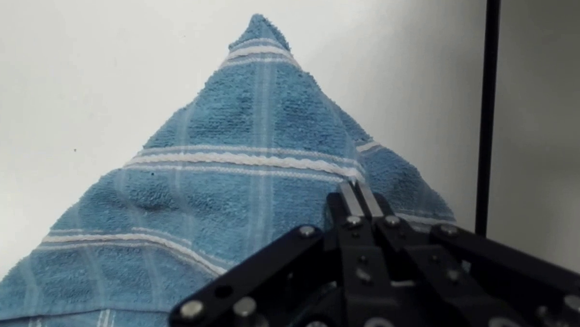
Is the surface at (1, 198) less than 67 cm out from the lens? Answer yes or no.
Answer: yes
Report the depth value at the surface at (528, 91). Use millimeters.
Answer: Approximately 205 mm.
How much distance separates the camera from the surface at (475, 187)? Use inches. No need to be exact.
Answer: Somewhere near 8 in.
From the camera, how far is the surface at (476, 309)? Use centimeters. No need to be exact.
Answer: The camera is 7 cm from the surface at (476, 309).
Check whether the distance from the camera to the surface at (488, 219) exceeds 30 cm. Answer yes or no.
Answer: no
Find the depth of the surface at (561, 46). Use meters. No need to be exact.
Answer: The surface at (561, 46) sits about 0.20 m away.
